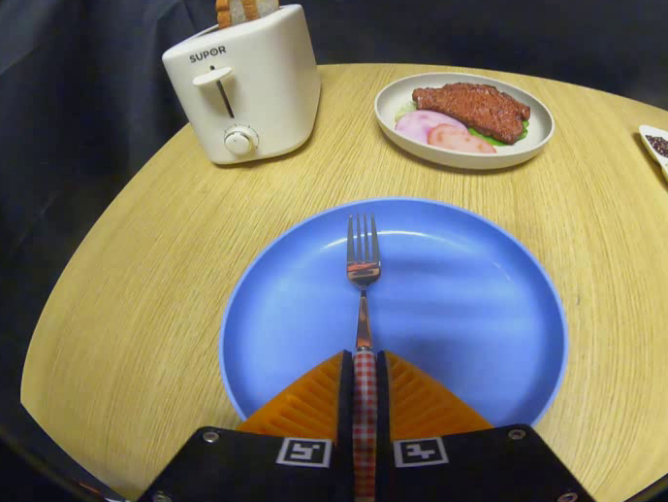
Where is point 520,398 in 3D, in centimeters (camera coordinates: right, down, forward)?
(10.1, 10.0, 13.9)

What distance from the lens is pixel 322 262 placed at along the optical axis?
0.221 metres

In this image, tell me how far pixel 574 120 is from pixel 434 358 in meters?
0.390

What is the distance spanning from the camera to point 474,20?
0.378 metres

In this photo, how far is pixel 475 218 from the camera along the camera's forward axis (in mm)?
201

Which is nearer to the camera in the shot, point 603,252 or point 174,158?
point 603,252

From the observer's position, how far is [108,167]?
2.060 feet

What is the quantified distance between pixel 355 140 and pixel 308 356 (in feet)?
0.863

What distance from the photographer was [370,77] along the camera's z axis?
1.443 ft

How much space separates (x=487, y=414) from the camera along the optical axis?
0.460 ft

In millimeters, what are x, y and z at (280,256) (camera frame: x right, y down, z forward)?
(-36, 5, 213)

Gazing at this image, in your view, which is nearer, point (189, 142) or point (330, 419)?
point (330, 419)

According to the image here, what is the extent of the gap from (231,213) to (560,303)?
279mm

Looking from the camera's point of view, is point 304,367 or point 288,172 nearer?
point 304,367

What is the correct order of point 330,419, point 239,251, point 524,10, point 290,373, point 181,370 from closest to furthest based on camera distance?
1. point 330,419
2. point 290,373
3. point 181,370
4. point 239,251
5. point 524,10

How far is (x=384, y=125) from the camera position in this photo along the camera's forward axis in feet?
0.960

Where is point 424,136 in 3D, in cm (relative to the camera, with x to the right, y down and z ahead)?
(8.9, -13.2, 29.1)

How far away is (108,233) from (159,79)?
53.2cm

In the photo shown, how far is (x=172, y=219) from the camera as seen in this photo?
0.299 metres

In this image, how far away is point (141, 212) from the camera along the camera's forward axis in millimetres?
318

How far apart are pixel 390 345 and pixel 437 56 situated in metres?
0.600

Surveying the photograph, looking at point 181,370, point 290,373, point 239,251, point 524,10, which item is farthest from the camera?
point 524,10

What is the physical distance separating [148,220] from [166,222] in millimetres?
30
